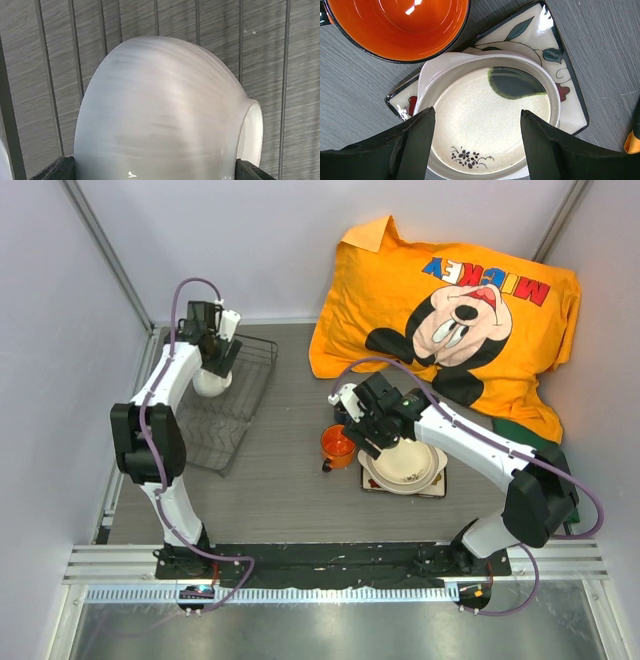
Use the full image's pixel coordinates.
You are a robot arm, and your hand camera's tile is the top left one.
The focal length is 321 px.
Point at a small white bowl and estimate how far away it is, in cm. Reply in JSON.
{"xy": [163, 136], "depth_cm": 13.3}
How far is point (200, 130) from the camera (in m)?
0.136
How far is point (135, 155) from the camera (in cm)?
13.3
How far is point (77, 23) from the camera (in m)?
0.279
